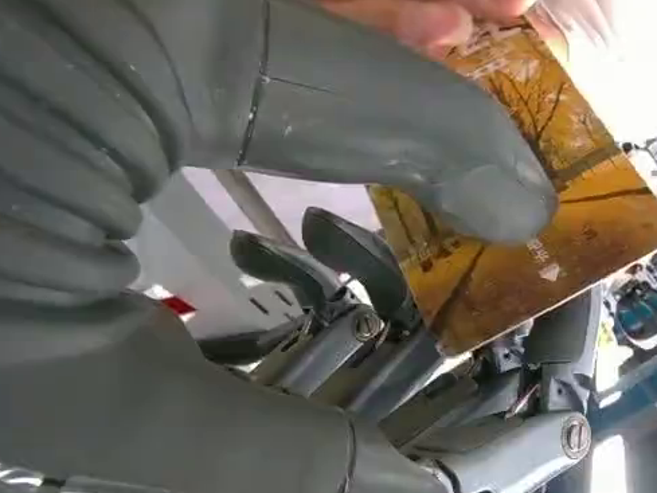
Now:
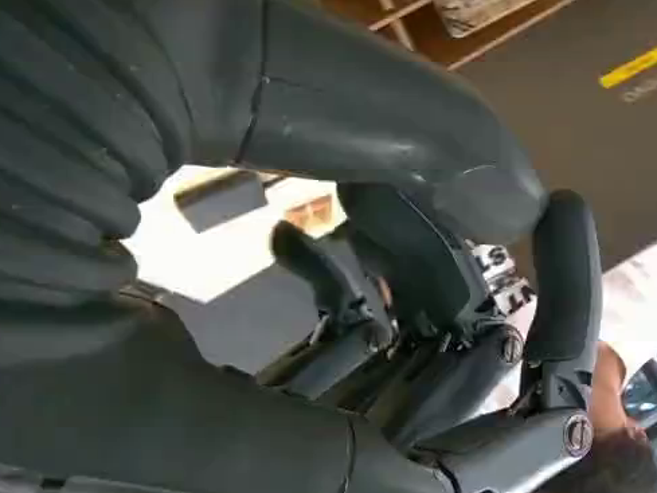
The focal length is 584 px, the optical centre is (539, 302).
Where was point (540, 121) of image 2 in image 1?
out of view
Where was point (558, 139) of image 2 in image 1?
out of view
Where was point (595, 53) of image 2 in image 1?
out of view
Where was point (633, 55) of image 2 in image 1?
out of view
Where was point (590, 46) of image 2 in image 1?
out of view
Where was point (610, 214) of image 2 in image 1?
out of view
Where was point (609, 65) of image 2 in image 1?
out of view
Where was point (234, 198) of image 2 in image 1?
out of view
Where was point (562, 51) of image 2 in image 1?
out of view
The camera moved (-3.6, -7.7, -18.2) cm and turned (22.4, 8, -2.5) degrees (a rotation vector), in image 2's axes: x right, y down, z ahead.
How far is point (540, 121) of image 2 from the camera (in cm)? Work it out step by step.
Match in image 1: out of view, so can't triangulate
Depth by eye: about 47.2 cm
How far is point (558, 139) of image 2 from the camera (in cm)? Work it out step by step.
Match in image 1: out of view, so can't triangulate
Depth by eye: about 46.3 cm
